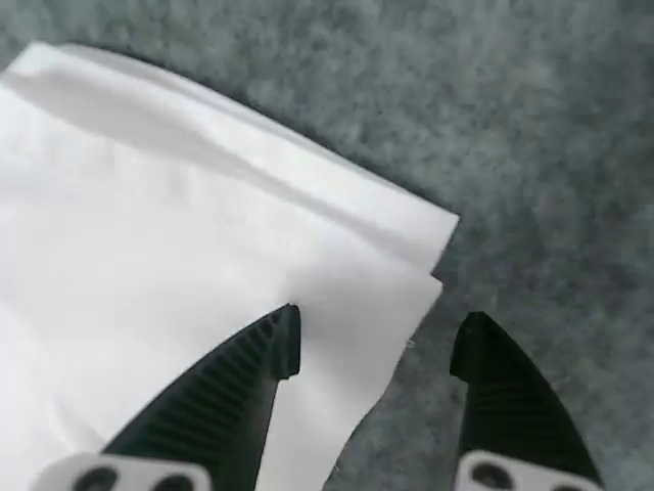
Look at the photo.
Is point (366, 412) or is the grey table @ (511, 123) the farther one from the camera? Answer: point (366, 412)
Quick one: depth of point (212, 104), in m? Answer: 0.12 metres
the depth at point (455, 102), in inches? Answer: 5 inches
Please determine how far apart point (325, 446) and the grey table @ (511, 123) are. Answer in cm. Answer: 12 centimetres
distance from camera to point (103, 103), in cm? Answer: 12 centimetres
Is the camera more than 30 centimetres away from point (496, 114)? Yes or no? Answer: no
